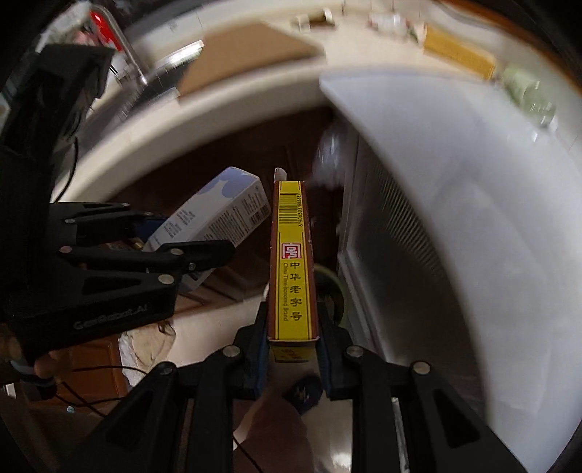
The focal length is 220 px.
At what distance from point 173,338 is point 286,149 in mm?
885

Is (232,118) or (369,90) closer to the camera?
(369,90)

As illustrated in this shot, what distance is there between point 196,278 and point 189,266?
0.49 inches

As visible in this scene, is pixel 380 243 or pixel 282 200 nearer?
pixel 282 200

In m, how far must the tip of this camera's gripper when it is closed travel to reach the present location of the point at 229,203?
0.078

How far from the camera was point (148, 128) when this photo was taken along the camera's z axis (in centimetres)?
16.9

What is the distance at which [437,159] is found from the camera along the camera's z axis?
10.9cm

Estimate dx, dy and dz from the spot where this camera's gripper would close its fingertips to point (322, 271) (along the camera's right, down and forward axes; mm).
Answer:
(84, 24, 495)

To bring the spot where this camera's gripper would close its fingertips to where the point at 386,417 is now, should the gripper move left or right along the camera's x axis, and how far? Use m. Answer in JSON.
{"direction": "right", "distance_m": 0.025}

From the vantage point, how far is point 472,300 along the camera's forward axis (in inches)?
3.07

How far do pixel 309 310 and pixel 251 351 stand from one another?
0.106ft

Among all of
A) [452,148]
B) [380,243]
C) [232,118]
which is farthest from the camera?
[380,243]

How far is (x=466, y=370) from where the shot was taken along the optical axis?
0.082 m

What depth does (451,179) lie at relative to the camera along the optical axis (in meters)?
0.103

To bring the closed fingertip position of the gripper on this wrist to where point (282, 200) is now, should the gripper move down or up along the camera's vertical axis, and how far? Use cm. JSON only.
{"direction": "up", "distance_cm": 7.0}

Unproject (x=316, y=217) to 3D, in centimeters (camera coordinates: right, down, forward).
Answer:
(4.8, -6.4, 43.6)

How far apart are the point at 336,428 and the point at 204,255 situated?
854mm

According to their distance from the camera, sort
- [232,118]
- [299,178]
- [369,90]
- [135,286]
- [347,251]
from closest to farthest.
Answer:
[135,286] → [369,90] → [232,118] → [299,178] → [347,251]

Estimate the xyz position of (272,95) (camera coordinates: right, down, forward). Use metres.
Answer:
(-0.017, -0.142, 0.168)

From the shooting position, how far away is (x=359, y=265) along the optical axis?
39.1 centimetres

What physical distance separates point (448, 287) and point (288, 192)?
120mm

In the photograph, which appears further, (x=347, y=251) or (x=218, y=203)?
(x=347, y=251)

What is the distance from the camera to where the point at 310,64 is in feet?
0.558

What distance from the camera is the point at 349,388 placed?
6.3 cm

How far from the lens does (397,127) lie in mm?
123

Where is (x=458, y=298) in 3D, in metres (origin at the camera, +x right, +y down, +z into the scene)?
(0.080, 0.023, 0.084)

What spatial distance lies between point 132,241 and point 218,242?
71mm
